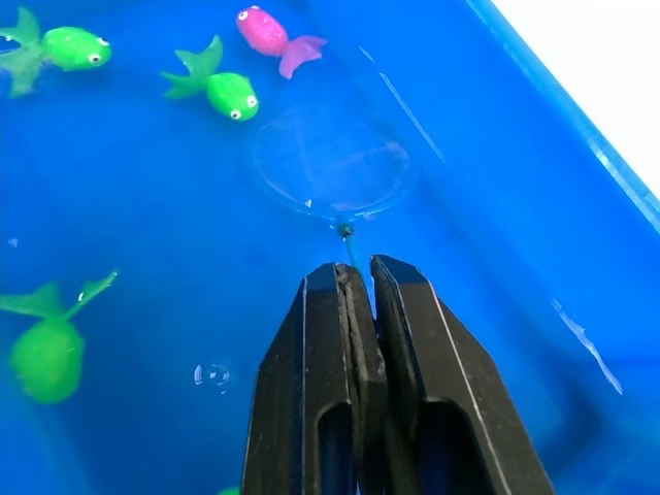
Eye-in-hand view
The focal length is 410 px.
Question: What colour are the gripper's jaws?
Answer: The gripper's jaws are black.

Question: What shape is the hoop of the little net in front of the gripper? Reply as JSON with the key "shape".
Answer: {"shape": "round"}

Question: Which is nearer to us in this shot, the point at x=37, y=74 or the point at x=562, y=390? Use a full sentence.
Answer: Of the point at x=37, y=74 and the point at x=562, y=390, nearest the camera position is the point at x=562, y=390.

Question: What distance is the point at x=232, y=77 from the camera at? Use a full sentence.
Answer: The point at x=232, y=77 lies at roughly 16.0 centimeters from the camera.

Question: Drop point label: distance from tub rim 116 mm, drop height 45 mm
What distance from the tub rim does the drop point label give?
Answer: The label gives a distance of 116 mm from the tub rim.

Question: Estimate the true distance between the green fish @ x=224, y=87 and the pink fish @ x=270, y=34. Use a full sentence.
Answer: The pink fish @ x=270, y=34 lies at a distance from the green fish @ x=224, y=87 of about 3.3 centimeters.

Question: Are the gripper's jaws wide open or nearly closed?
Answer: The gripper's jaws are nearly closed.

